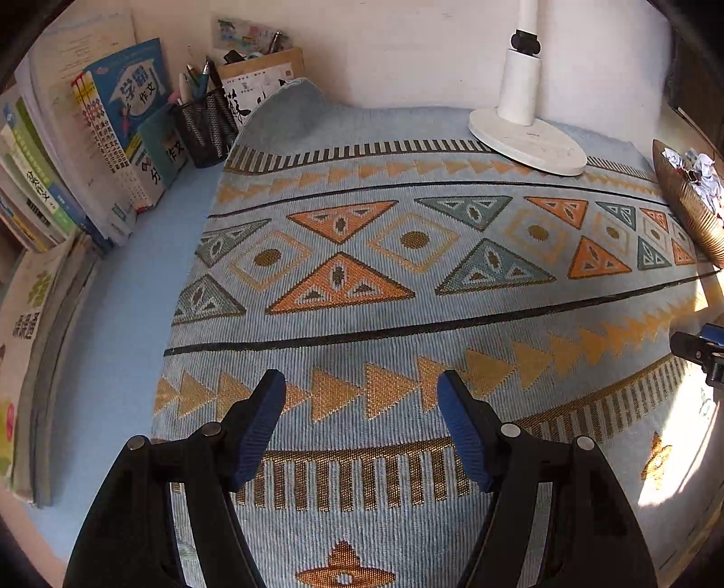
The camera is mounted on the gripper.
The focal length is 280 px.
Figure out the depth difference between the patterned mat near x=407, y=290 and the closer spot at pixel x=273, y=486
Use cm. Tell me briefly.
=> 5.2 centimeters, approximately.
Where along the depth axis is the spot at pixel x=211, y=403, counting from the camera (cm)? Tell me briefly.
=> About 12.9 centimeters.
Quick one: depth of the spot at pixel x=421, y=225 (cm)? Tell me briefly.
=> Roughly 18.5 centimeters from the viewpoint.
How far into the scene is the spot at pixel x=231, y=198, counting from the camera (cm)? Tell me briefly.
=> Approximately 22.8 centimeters.
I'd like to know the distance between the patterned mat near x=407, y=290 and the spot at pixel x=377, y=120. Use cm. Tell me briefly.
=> It's about 25.4 centimeters.
